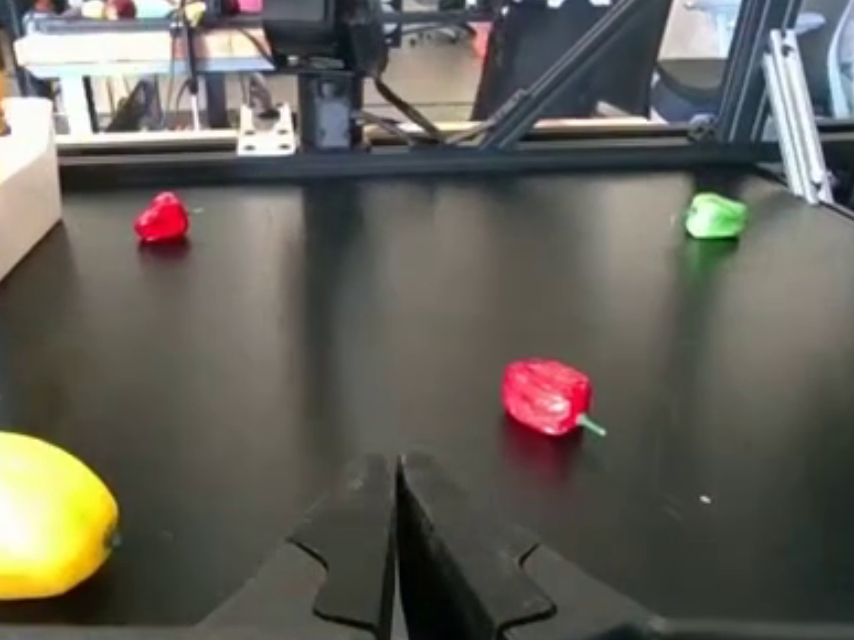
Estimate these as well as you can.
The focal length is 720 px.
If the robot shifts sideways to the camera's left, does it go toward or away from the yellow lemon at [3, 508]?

toward

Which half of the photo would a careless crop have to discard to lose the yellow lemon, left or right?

left

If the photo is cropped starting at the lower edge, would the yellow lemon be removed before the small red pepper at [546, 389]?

yes

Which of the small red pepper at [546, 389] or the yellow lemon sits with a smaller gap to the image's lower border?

the yellow lemon

